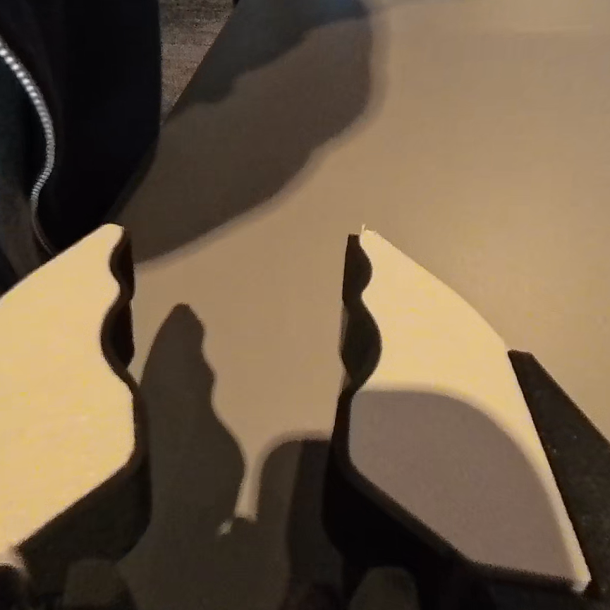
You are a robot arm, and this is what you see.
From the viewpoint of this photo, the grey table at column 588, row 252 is 20.4 cm away.
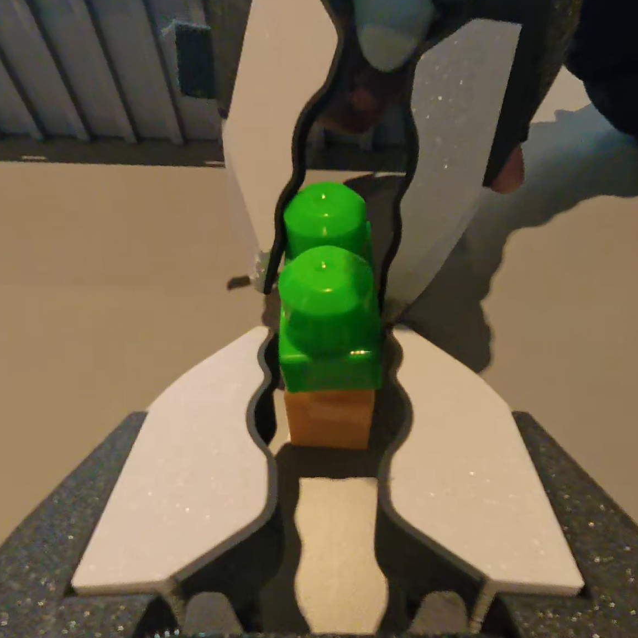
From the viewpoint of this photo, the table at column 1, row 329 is 22.2 cm away.
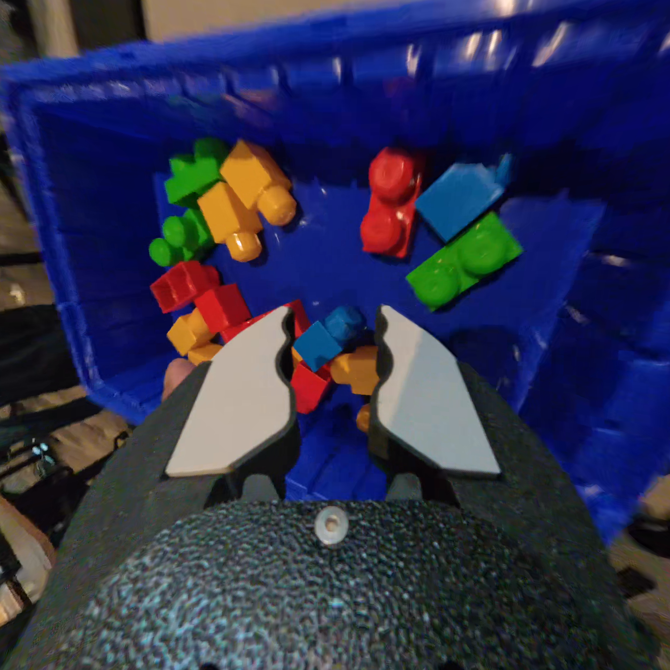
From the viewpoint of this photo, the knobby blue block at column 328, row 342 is 22.4 cm away.
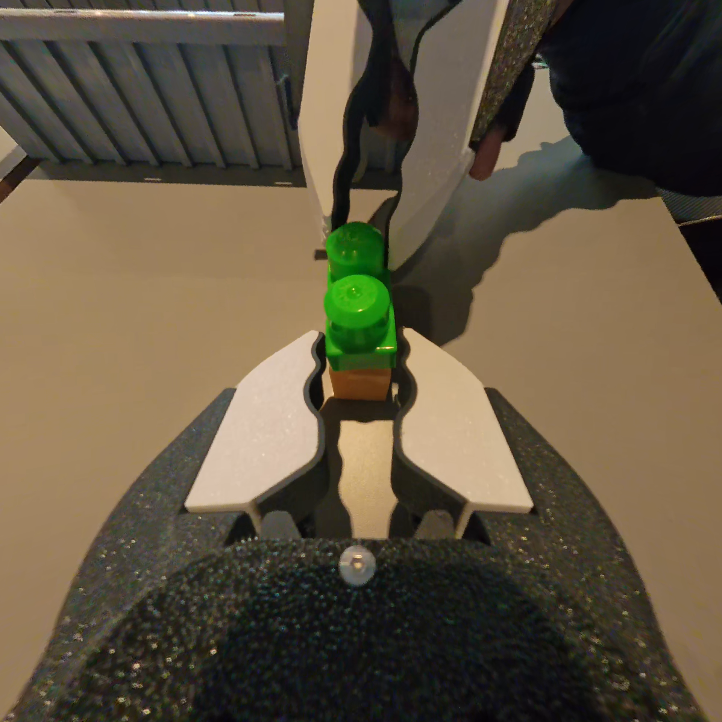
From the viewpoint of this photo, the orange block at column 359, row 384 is 15.8 cm away.
